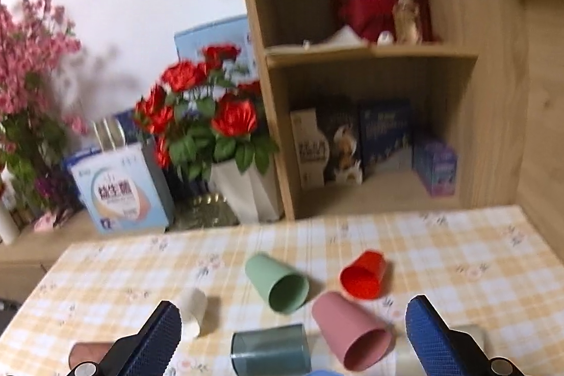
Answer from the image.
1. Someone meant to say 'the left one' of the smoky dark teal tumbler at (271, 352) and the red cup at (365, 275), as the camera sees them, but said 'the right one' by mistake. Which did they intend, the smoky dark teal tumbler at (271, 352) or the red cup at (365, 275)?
the smoky dark teal tumbler
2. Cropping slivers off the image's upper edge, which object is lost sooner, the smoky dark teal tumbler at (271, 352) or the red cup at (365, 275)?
the red cup
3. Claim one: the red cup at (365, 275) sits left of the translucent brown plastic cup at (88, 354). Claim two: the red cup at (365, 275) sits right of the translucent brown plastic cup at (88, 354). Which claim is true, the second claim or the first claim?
the second claim
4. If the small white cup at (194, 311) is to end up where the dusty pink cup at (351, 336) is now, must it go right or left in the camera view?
right
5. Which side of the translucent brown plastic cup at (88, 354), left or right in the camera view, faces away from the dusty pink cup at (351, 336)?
left
